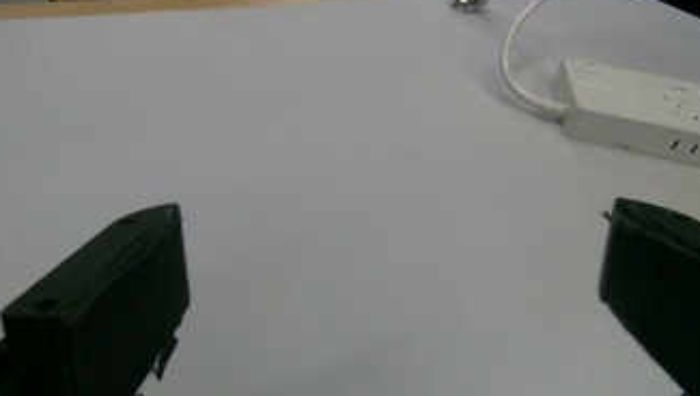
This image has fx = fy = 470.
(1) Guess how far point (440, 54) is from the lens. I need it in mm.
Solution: 413 millimeters
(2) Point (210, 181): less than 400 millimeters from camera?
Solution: yes
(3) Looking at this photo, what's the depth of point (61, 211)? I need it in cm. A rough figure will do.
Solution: 22 centimeters
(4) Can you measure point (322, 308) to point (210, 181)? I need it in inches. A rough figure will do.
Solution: 4 inches
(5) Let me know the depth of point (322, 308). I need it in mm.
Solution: 199 millimeters
